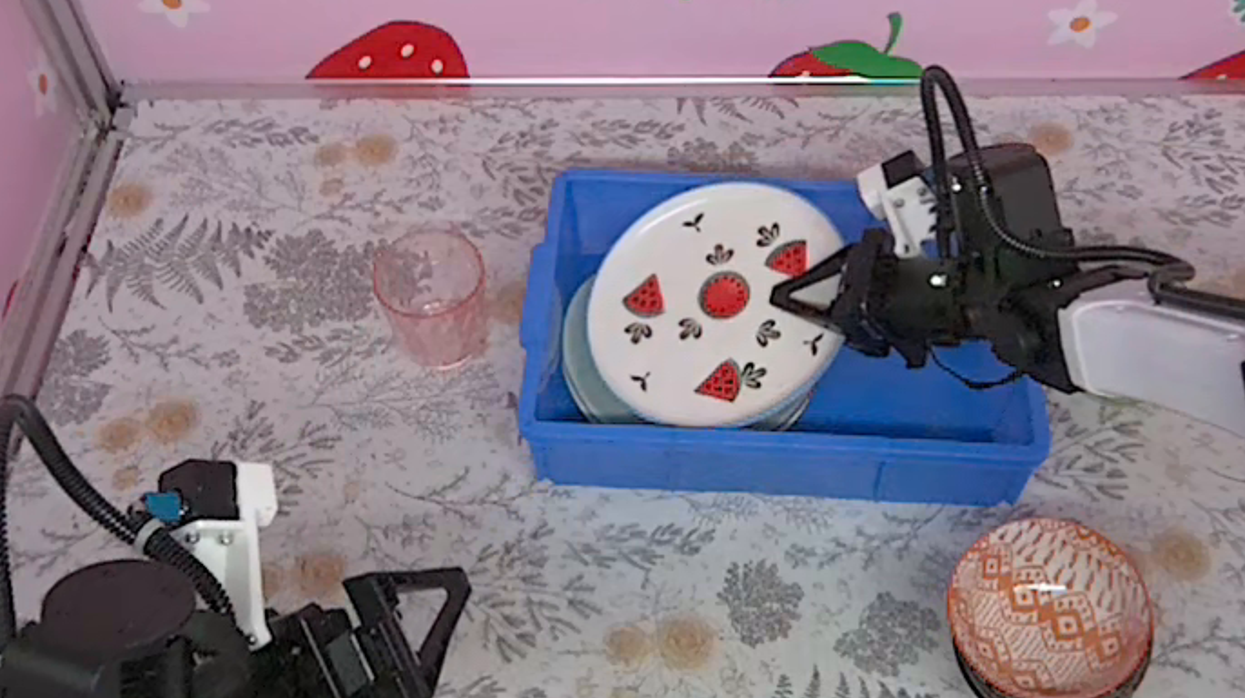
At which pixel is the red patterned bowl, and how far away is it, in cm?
(1051, 622), 83.7 cm
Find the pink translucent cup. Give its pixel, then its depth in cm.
(432, 287), 109.1 cm
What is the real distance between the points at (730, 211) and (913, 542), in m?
0.280
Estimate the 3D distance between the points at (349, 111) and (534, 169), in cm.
19.1
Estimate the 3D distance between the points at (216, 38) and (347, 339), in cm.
35.6
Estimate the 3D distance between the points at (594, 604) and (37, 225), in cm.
63.5
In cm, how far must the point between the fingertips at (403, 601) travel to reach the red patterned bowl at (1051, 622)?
40.9
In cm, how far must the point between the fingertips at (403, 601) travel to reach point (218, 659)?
12.0
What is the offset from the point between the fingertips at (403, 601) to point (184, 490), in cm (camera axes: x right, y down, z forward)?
-8.7, -7.6, -8.3
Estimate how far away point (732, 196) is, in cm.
101.6
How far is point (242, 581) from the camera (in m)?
0.622
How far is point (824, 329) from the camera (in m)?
0.940
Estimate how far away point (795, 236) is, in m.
0.999
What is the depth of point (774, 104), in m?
1.234
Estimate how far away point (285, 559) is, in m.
0.946
